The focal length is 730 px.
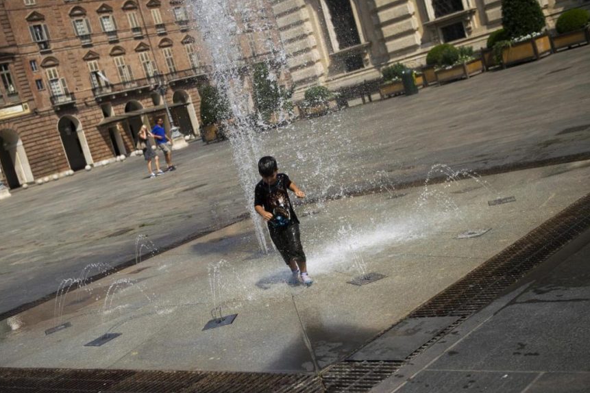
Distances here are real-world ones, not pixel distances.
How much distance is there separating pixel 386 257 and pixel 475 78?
18956mm

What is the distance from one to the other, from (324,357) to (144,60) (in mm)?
60561

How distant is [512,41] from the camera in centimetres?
2391

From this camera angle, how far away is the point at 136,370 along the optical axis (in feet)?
18.1

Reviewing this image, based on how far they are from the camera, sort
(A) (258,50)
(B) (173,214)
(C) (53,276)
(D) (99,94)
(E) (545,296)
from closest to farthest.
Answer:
(E) (545,296) < (C) (53,276) < (B) (173,214) < (A) (258,50) < (D) (99,94)

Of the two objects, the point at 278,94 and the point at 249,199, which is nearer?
the point at 249,199

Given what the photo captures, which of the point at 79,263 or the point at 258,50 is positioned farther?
the point at 258,50

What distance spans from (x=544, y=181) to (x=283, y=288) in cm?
321

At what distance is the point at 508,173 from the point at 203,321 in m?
4.31

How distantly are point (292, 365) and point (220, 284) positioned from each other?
112 inches

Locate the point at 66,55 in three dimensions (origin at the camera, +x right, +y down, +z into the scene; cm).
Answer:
(-1784, -1102, 5645)

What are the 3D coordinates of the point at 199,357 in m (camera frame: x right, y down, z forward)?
(-0.73, 1.23, 5.47)

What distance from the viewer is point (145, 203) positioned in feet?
57.4

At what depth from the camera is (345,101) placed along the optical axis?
2952cm

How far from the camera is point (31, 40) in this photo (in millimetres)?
54058

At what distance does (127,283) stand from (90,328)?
176 centimetres

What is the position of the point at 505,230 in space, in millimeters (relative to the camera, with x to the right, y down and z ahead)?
(1884, 306, 6580)

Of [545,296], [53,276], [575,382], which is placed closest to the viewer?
[575,382]

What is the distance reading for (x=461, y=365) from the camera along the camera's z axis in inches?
158

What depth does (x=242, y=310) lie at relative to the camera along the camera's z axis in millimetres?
6374

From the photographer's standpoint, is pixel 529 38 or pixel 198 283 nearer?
pixel 198 283

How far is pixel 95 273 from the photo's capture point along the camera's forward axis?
34.1ft

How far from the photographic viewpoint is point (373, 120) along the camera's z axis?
21010 millimetres
